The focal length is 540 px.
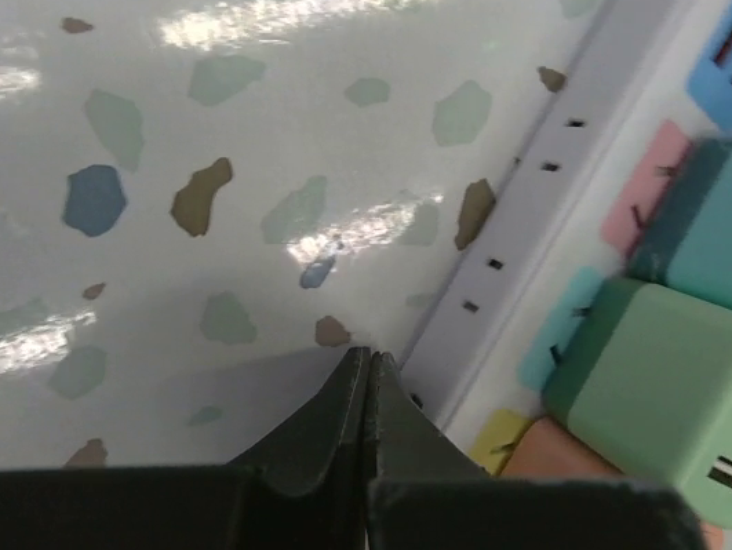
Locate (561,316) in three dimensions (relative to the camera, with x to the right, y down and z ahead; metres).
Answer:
(0.050, 0.011, 0.135)

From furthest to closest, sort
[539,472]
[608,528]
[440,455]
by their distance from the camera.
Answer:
[539,472], [440,455], [608,528]

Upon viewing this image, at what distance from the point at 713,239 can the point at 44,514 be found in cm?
13.7

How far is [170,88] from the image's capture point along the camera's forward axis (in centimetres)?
11.7

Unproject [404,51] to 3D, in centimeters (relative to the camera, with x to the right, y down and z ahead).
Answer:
(1.0, -5.5, 13.1)

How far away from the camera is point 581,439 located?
129mm

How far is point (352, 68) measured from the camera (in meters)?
0.129

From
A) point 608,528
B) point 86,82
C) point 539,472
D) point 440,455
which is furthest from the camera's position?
point 539,472

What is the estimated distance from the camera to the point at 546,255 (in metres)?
0.128

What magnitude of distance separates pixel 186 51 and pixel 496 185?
86 millimetres

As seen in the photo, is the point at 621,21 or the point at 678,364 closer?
the point at 678,364

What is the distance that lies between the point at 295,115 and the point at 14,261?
68mm

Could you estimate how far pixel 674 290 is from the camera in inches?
4.89

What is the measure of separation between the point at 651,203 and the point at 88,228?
135 millimetres

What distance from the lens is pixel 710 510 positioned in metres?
0.106

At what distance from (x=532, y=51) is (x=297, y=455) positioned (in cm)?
12.1

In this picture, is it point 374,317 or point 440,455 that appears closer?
point 440,455

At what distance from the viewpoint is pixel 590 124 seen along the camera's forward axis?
0.130m

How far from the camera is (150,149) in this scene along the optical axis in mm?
120

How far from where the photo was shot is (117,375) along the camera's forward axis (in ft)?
0.433

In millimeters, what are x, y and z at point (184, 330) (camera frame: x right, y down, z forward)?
(-44, 13, 134)

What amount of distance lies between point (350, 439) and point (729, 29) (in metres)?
0.134
